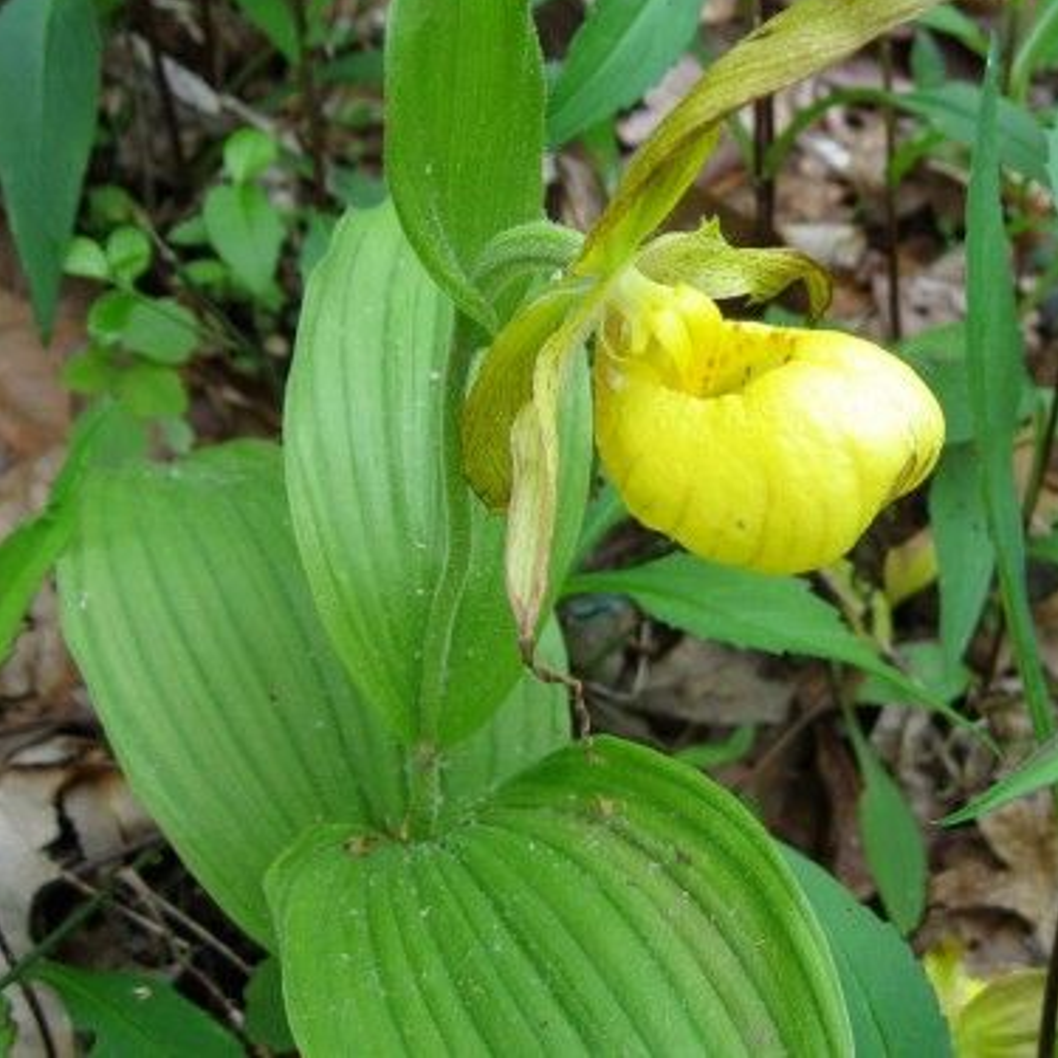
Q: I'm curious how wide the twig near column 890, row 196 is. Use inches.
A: 0.1 inches
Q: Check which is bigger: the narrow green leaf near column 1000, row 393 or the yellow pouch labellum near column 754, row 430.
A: the narrow green leaf
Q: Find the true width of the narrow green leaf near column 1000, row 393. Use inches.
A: 0.3 inches
